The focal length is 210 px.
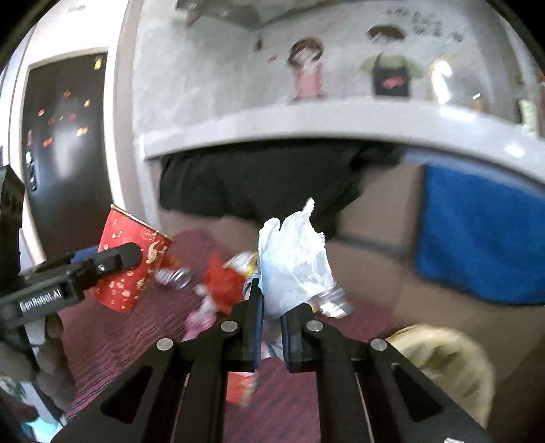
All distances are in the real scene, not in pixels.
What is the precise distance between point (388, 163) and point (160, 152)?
68.4 centimetres

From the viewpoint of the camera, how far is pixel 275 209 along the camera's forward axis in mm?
351

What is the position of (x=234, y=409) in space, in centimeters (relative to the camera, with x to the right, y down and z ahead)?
(-4.5, 21.9, 18.5)

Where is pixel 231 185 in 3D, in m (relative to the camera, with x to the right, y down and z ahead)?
(-0.083, -0.095, 0.426)

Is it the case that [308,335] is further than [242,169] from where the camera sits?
No

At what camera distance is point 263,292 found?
10.8cm

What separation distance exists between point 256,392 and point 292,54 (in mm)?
1205

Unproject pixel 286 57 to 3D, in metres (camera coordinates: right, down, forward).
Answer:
(0.077, -0.863, 0.772)

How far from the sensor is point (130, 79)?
565 mm

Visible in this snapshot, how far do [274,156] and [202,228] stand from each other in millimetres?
377

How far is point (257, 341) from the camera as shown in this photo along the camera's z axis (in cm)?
7.4

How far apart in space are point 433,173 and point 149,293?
1.830 feet

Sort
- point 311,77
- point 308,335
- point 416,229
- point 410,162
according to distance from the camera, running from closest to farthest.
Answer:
1. point 308,335
2. point 410,162
3. point 416,229
4. point 311,77

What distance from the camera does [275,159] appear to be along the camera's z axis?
34.6cm

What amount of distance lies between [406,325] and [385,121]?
34.4cm

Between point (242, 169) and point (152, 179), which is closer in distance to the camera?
point (242, 169)

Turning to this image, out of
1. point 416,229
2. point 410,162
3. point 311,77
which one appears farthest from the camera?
point 311,77

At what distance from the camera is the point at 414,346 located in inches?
9.57

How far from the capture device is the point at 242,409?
0.19m

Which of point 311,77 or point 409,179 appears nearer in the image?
point 409,179

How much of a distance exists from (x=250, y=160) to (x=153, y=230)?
27.2cm

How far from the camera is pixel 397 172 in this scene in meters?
0.25

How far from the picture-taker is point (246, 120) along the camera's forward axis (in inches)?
13.78
